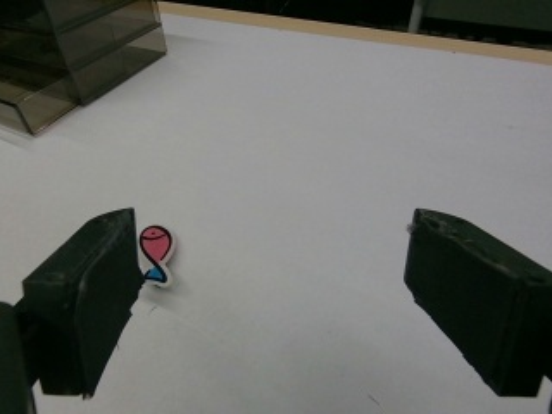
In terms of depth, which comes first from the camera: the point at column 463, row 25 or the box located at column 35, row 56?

The nearer to the camera, of the point at column 463, row 25 and the box located at column 35, row 56, is the box located at column 35, row 56.

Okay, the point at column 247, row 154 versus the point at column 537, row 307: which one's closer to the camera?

Looking at the point at column 247, row 154 and the point at column 537, row 307, the camera sits closer to the point at column 537, row 307.

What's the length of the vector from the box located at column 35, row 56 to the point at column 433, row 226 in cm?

Between the box located at column 35, row 56 and the point at column 433, row 226, the distance is 38.6 centimetres.

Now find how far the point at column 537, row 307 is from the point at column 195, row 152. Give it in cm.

The estimated distance from the point at column 537, row 307 to the point at column 195, row 152 is 25.6 centimetres.

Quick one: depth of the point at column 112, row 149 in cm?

In this image, the depth of the point at column 112, row 149 is roughly 29.8 centimetres.

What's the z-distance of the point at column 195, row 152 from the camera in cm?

From where the picture was taken, the point at column 195, row 152 is about 29.2 centimetres away.

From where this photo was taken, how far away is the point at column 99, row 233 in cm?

The distance between the lens and the point at column 99, row 233 is 7.5 centimetres.

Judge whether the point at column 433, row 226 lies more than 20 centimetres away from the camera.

no

